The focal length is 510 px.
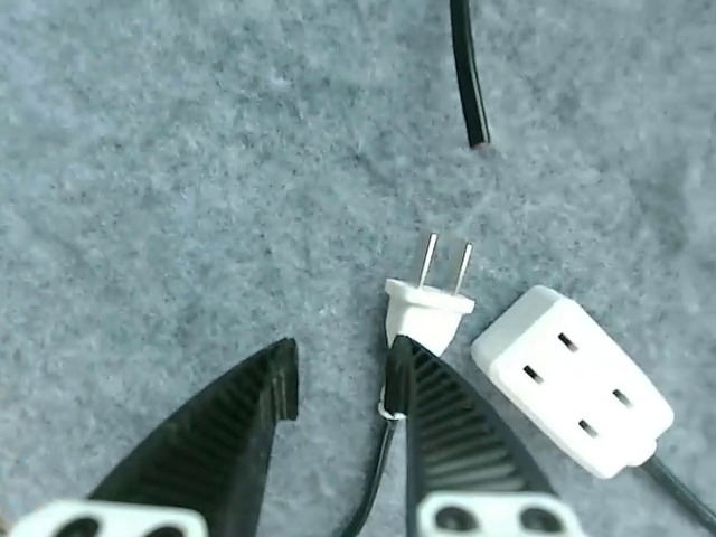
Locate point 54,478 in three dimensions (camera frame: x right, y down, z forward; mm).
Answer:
(-98, 71, 167)

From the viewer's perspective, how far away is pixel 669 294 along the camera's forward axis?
6.30 inches

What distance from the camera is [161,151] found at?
0.16 m

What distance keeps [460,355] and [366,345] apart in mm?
30

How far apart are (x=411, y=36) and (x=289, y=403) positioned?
11.7 centimetres

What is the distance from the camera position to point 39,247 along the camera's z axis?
0.16 meters

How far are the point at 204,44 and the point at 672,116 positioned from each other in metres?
0.15

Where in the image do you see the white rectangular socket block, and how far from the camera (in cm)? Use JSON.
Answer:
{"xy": [570, 379], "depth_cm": 13.9}

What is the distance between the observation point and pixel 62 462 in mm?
167

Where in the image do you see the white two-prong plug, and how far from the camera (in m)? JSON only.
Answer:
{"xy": [427, 305], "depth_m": 0.147}

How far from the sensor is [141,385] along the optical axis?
0.17 meters

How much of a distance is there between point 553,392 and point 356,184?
0.276 feet

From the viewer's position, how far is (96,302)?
0.539 ft

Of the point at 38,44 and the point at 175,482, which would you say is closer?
the point at 175,482

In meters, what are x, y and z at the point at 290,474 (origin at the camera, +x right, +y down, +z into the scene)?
(-0.020, 0.069, 0.166)

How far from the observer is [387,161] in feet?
0.53

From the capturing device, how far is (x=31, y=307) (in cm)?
16.5
